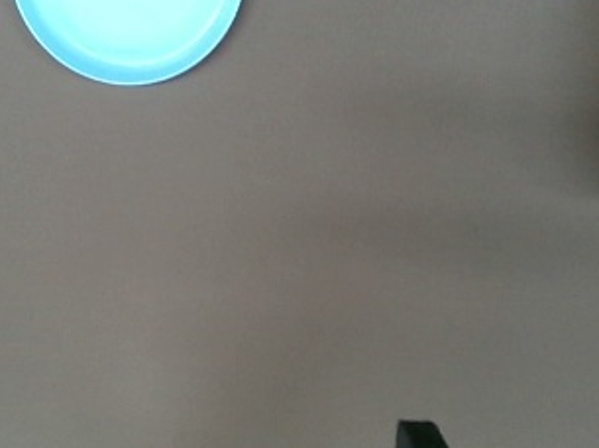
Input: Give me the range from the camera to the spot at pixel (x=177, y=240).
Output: ~66 centimetres.
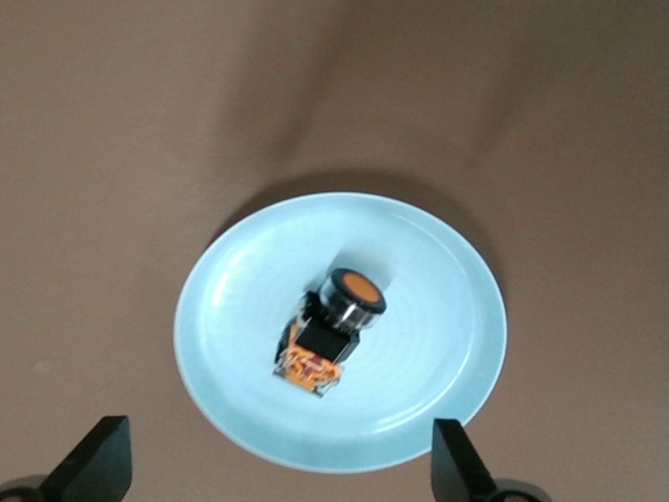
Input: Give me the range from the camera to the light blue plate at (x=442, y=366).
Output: ~31 centimetres.
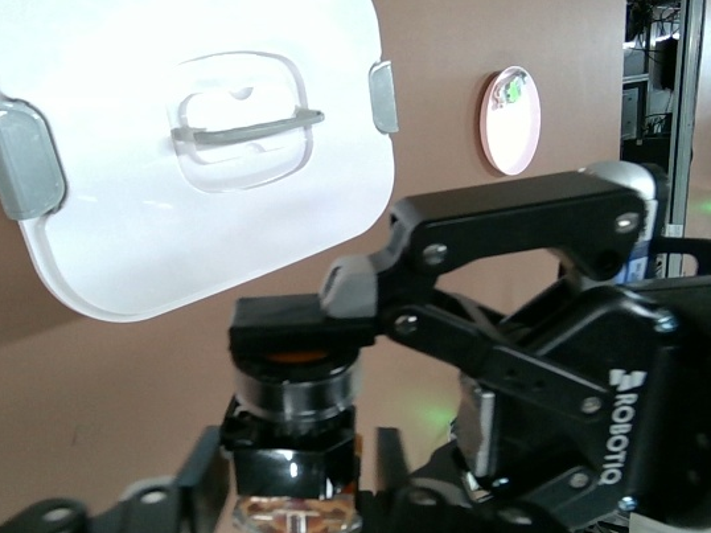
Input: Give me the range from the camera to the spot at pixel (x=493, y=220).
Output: ~12 centimetres.
